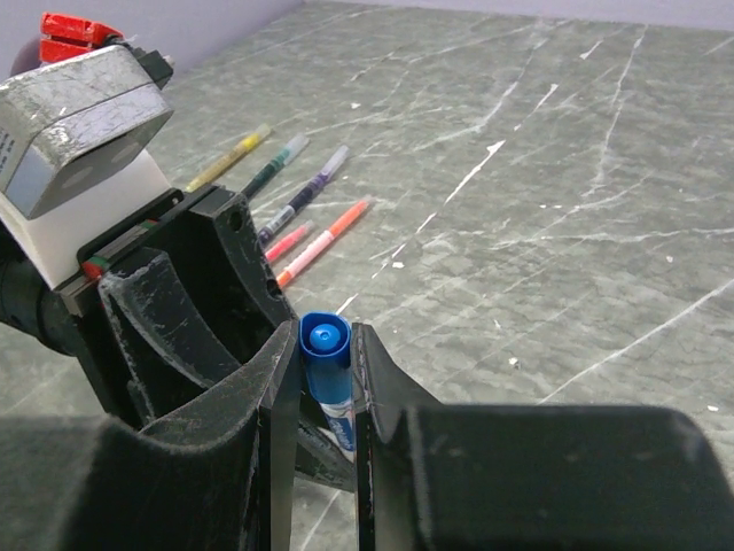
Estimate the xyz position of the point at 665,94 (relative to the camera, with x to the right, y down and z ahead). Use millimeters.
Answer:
(273, -165, 461)

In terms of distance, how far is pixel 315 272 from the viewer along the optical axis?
374 millimetres

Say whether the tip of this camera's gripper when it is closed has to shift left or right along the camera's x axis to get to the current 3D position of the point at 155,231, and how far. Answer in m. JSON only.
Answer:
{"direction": "left", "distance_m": 0.063}

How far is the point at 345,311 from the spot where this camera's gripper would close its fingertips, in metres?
0.193

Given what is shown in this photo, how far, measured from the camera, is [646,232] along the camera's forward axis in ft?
1.138

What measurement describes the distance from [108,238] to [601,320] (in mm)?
271

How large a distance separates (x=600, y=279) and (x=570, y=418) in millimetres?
321

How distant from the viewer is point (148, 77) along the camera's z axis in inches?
5.60

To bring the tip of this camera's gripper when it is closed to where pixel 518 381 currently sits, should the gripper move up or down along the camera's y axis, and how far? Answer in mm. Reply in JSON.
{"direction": "down", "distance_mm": 42}

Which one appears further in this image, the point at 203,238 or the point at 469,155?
the point at 469,155

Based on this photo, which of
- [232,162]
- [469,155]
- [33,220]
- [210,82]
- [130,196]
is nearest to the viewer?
[33,220]

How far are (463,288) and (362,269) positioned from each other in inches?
2.98

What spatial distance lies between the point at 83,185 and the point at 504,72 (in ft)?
1.635

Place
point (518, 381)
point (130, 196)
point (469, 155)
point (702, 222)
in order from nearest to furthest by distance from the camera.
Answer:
point (130, 196) < point (518, 381) < point (702, 222) < point (469, 155)

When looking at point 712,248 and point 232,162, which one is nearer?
point 712,248

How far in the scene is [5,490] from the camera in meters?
0.031

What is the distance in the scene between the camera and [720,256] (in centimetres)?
32.3

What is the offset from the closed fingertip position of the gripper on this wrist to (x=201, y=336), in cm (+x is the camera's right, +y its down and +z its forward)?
(-4.7, 0.4, 2.4)

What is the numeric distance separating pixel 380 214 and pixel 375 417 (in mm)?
338

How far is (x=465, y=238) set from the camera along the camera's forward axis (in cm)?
37.3

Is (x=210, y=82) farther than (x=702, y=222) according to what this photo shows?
Yes

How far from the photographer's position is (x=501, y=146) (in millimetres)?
448

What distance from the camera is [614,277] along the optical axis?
32.5cm

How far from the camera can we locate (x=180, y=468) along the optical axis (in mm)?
45

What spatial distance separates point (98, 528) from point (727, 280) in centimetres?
36.5

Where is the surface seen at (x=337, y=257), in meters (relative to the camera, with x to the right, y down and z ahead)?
(-0.023, -0.014, 0.381)

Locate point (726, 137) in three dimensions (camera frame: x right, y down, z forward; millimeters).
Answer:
(287, -111, 404)
